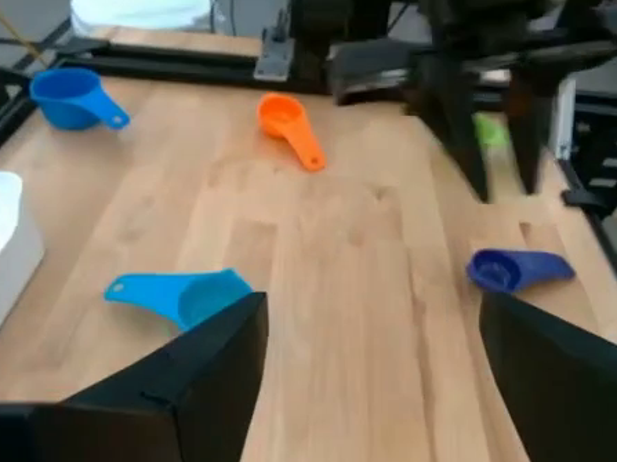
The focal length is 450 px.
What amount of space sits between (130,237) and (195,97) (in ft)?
0.916

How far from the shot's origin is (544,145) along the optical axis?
10.00 inches

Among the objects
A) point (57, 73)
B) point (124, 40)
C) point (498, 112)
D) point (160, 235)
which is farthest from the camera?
point (124, 40)

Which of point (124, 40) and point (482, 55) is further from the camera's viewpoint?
point (124, 40)

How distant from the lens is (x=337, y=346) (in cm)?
39.2

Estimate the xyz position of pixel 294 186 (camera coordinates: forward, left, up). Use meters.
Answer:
(0.538, 0.016, 0.053)

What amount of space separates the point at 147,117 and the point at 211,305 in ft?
1.085

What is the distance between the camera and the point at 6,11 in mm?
2701

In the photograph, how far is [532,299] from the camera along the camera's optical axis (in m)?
0.436

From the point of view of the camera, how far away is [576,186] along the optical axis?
0.569 meters

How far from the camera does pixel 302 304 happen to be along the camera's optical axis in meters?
0.422

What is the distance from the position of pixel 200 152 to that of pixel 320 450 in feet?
1.267

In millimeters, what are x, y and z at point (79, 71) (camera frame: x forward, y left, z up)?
(592, 294, 206)

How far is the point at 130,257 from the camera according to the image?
0.451 m

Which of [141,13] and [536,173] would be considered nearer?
[536,173]

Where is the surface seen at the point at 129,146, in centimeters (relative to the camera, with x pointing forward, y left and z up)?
(57.2, 22.3, 10.5)

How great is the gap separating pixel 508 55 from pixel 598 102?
22.81 inches

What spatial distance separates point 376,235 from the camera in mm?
489

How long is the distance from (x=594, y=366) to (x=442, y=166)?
1.791 ft

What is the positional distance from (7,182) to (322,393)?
0.326 m

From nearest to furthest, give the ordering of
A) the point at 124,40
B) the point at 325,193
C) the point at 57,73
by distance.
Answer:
the point at 325,193 → the point at 57,73 → the point at 124,40

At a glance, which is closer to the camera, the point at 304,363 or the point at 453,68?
the point at 453,68

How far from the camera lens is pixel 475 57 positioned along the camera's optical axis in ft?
0.816
